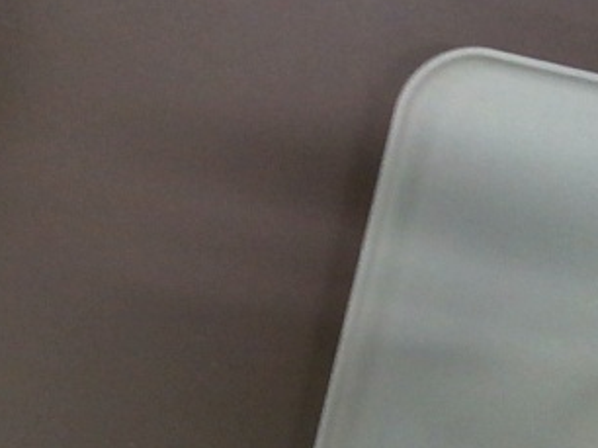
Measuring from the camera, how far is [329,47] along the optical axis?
340mm

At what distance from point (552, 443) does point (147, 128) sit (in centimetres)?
25.2

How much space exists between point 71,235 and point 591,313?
0.842 feet

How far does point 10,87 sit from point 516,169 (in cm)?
24.0

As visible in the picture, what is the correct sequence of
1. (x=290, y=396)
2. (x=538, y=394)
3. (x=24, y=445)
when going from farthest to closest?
(x=24, y=445) > (x=290, y=396) > (x=538, y=394)

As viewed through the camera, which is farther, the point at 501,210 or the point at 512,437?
the point at 512,437

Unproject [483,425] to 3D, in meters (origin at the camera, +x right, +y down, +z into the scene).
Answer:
(0.093, 0.102, 0.376)

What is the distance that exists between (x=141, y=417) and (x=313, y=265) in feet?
0.43

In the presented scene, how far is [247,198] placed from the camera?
0.36m

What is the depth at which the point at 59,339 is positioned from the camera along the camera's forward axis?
0.40 meters

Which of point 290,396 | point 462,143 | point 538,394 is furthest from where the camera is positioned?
point 290,396

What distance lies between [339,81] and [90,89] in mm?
117

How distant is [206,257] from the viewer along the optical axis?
0.38 meters

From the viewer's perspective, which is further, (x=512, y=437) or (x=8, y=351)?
(x=8, y=351)

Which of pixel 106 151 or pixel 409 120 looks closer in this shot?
pixel 409 120

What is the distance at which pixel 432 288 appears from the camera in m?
0.36

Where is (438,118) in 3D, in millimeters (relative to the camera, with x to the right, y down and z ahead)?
(63, -47, 339)

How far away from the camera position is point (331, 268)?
0.37 meters

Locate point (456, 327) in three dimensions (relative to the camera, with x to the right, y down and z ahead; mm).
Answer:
(77, 50, 365)

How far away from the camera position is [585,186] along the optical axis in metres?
0.34

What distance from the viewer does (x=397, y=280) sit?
363mm

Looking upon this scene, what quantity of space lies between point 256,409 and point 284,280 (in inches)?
2.92

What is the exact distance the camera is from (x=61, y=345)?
15.85 inches
